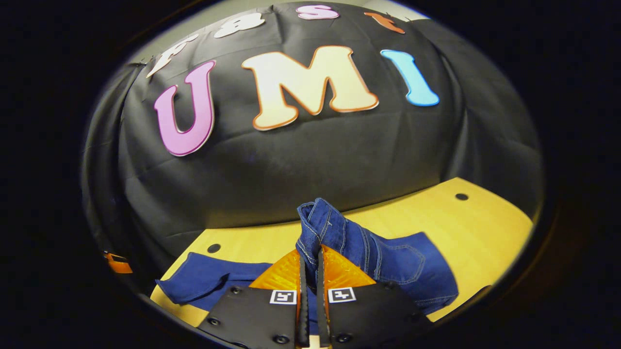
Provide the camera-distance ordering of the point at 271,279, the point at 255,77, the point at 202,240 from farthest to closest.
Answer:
the point at 202,240
the point at 255,77
the point at 271,279

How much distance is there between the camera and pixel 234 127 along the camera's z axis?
0.49 meters

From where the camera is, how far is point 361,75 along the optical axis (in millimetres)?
420

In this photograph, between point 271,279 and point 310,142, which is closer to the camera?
point 271,279

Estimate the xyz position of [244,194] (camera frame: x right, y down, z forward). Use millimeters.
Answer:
(-285, 79, 612)

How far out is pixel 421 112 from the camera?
47.3 centimetres

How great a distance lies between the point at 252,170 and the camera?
56.9 centimetres

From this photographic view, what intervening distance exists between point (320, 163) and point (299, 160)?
0.08 meters

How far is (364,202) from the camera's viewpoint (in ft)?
2.14

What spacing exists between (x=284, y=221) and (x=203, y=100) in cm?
69.9

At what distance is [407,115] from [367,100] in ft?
0.61

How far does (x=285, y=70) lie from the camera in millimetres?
412

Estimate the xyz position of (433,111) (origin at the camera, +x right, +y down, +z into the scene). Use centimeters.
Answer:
(54.2, -33.6, 46.6)

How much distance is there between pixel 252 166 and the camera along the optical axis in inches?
22.05

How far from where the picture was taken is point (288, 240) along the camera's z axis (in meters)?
0.55

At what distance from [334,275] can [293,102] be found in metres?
0.54

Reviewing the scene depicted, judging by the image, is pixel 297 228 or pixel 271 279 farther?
pixel 297 228

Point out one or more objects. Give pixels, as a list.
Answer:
- table (484,218)
- waist (318,221)
